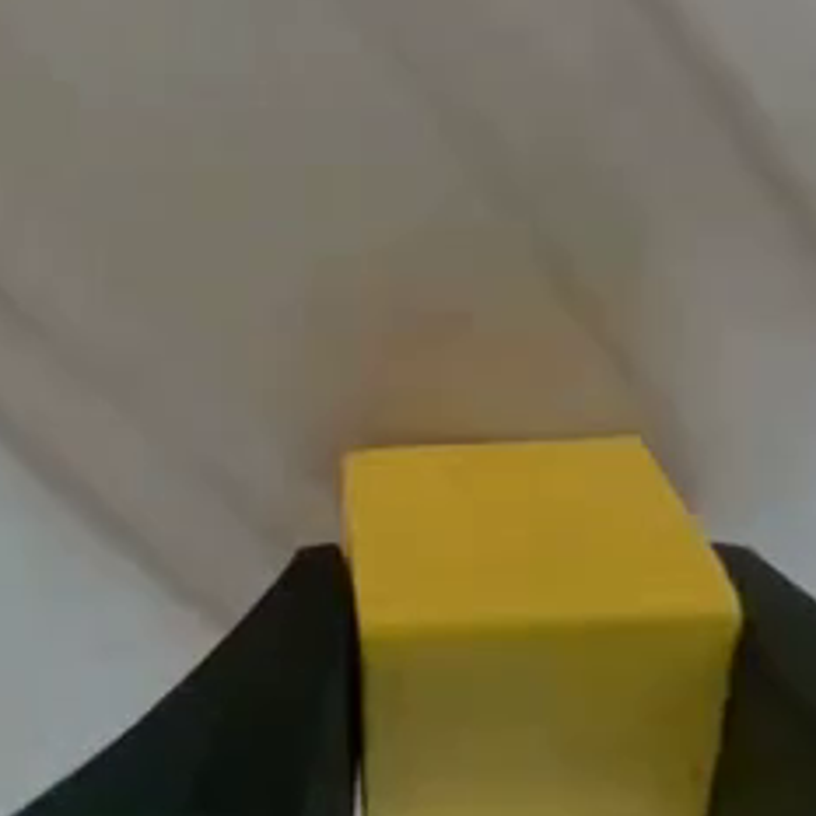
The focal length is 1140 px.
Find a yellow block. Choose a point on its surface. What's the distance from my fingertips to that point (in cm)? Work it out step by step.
Where the fingertips would meet: at (485, 605), depth ≈ 10.9 cm
Yellow block: at (544, 593), depth ≈ 8.9 cm
Forward = object depth - fingertip depth = 8.9 - 10.9 = -2.0 cm
Right of the fingertips ≈ 0.3 cm
Down from the fingertips ≈ -0.4 cm
Distance = √(forward² + right² + down²) = √((-2.0)² + 0.3² + (-0.4)²) = 2.1 cm
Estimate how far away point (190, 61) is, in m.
0.098
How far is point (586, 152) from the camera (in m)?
0.103
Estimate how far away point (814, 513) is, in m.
0.121
